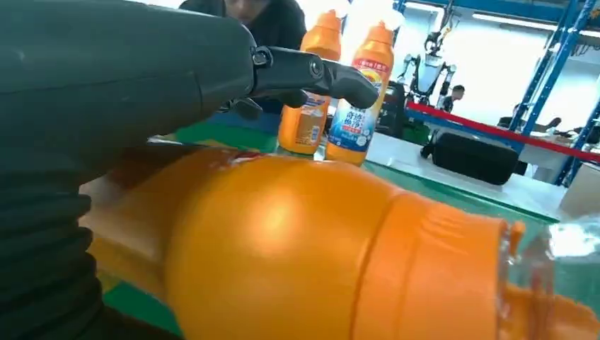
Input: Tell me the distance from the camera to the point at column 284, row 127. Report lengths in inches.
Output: 22.9 inches
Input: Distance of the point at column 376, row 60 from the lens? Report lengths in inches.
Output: 20.6 inches
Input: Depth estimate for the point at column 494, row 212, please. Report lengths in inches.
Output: 21.5 inches
